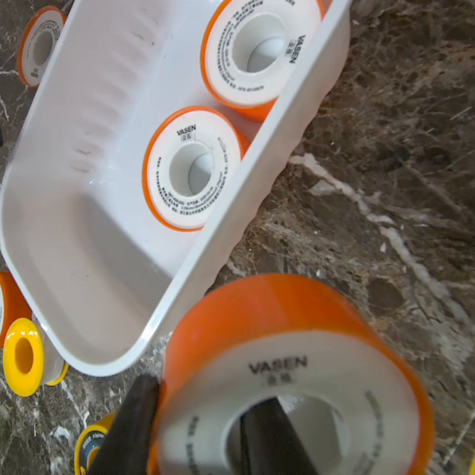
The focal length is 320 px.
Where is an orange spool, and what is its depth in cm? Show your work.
Position in the image: (275, 325)
Endpoints: (162, 383), (420, 383)
Apparent size = 420 - 162 = 258 px
Physical size ≈ 6.4 cm
Depth = focal length * physical size / apparent size = 320 * 6.4 / 258 = 7.9 cm
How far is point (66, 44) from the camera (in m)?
0.204
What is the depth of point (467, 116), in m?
0.147
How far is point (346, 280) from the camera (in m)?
0.166
